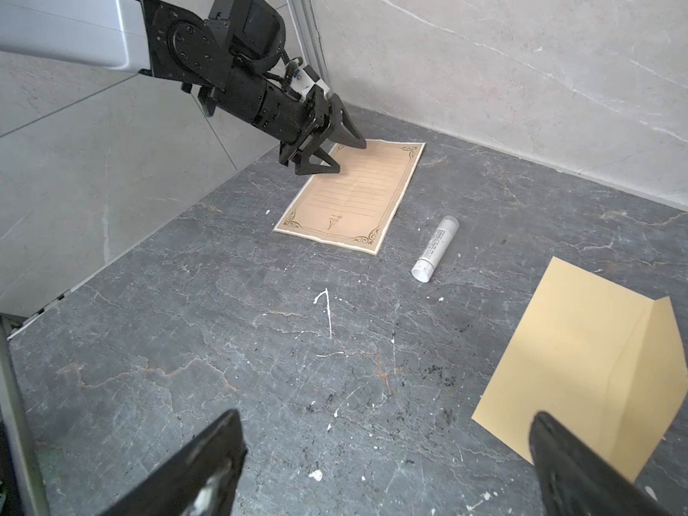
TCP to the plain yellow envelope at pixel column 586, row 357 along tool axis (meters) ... 0.161
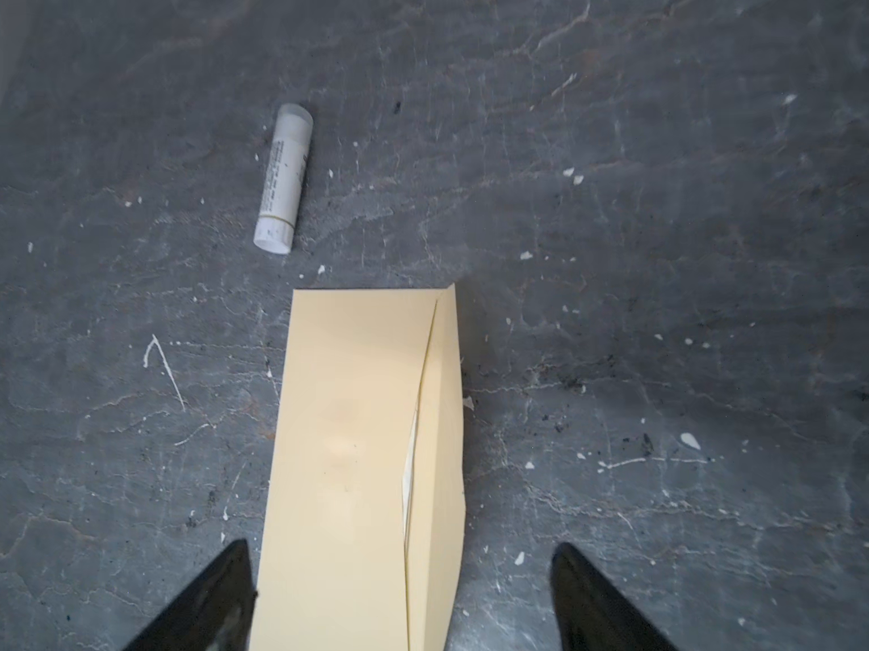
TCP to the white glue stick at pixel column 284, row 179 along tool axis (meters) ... 0.223
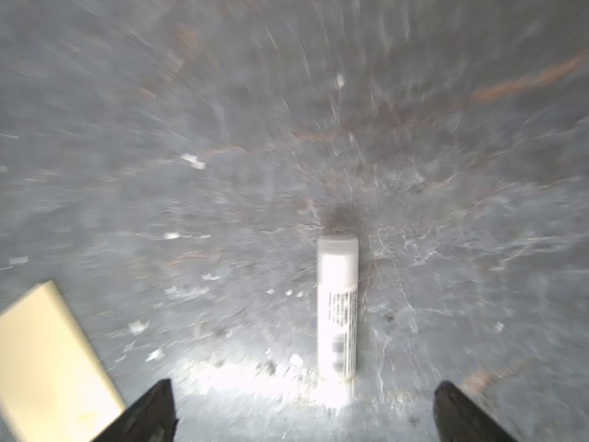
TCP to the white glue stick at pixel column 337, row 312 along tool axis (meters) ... 0.068
